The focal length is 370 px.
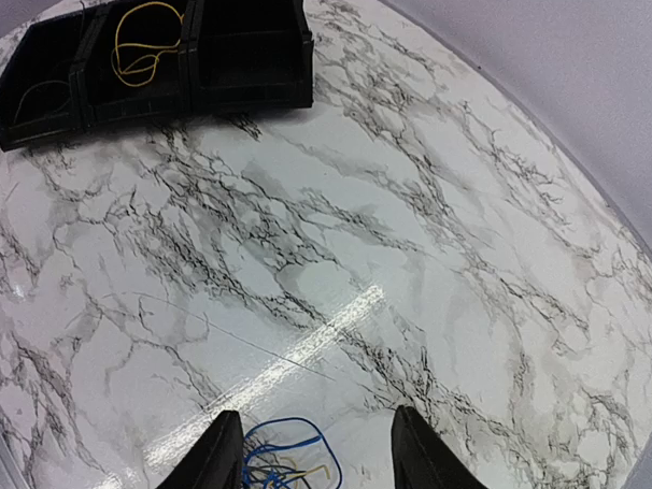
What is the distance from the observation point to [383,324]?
306mm

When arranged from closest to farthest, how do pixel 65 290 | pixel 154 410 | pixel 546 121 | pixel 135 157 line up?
pixel 154 410 < pixel 65 290 < pixel 135 157 < pixel 546 121

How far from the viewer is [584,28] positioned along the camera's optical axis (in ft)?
1.031

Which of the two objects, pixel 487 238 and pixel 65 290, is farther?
pixel 487 238

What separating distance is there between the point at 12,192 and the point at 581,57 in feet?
2.270

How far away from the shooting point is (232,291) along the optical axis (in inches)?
11.89

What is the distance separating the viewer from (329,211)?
341 mm

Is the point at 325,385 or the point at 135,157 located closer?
the point at 325,385

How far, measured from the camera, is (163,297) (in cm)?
29.3

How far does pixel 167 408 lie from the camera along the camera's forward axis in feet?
0.846

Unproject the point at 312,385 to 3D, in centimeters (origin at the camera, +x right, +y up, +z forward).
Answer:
(-1.0, -11.2, 28.0)

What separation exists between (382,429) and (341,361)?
66 mm

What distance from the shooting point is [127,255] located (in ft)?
0.993

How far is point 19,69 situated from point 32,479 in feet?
1.473

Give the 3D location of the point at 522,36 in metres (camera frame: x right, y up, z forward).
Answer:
(0.262, 0.274, 0.390)

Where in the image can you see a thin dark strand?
(39, 92)

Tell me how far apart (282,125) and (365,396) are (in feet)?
0.904

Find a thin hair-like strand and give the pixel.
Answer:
[227,334]

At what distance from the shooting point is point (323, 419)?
270mm
